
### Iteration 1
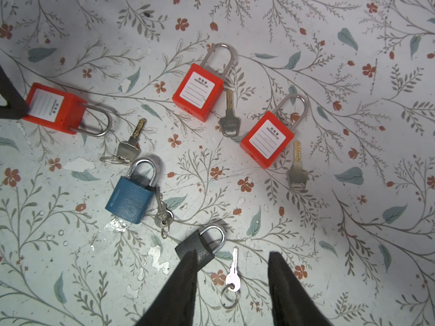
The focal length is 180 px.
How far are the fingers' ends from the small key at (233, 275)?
About 4.7 in

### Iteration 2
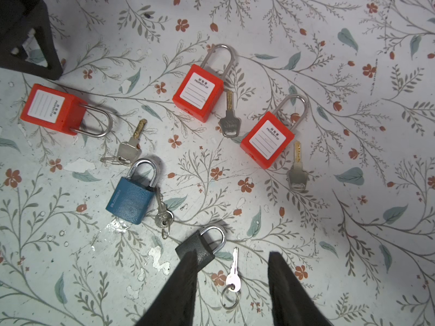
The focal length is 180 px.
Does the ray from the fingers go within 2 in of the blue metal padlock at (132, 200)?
No
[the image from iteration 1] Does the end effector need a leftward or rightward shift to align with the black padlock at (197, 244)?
Left
